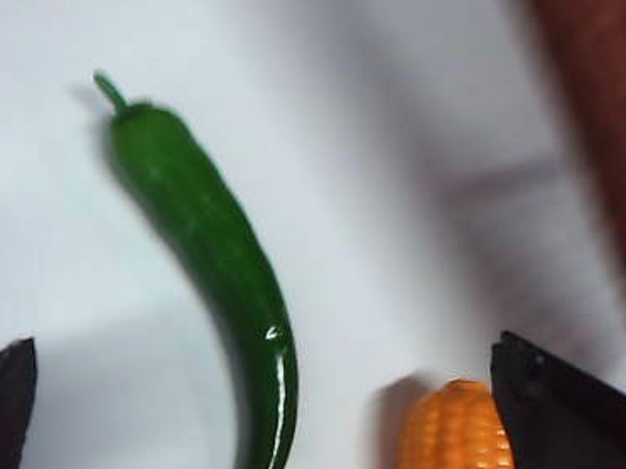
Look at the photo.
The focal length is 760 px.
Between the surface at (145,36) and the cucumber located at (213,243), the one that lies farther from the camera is the surface at (145,36).
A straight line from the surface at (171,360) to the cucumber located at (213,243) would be 5 cm long.
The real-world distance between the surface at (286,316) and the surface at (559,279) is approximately 17 cm.
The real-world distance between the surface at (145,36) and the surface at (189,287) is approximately 12 cm.
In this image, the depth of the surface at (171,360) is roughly 28 cm.
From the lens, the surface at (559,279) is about 39 cm away.
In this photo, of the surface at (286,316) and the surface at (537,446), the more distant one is the surface at (286,316).
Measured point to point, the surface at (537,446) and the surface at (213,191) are 19 cm apart.
